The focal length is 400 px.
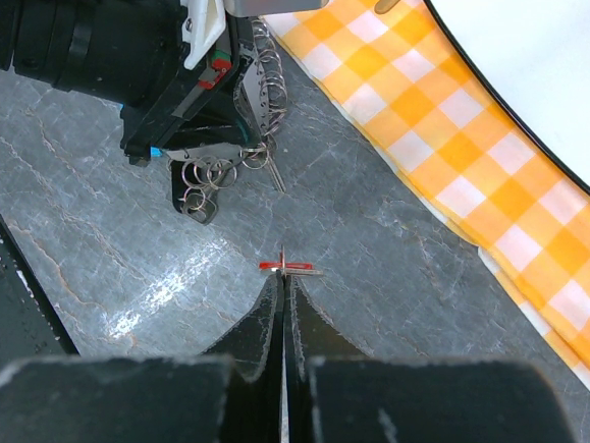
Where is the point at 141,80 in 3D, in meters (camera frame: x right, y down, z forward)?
(-0.073, -0.066, 0.188)

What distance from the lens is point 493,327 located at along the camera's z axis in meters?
0.272

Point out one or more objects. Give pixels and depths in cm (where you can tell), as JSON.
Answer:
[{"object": "white square plate", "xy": [537, 68], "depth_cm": 29.3}, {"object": "tiny red-headed key", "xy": [284, 266]}]

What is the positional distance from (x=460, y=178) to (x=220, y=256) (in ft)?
0.604

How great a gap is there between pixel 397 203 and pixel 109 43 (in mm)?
210

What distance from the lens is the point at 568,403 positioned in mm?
257

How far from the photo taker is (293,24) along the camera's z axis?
0.326 meters

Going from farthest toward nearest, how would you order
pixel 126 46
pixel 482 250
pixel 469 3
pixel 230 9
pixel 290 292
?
1. pixel 469 3
2. pixel 482 250
3. pixel 126 46
4. pixel 230 9
5. pixel 290 292

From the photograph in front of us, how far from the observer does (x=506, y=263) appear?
0.865 feet

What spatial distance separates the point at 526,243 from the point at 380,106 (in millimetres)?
142

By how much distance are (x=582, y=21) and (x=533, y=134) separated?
0.100 meters

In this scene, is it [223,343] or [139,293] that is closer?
[223,343]

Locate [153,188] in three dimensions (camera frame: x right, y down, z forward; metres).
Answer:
(-0.113, -0.026, 0.316)

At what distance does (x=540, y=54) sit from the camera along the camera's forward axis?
29.5 centimetres

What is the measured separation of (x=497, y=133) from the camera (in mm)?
295

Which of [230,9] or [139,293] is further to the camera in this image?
[139,293]

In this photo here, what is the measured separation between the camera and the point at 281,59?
0.331 m

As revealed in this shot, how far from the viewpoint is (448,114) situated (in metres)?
0.301
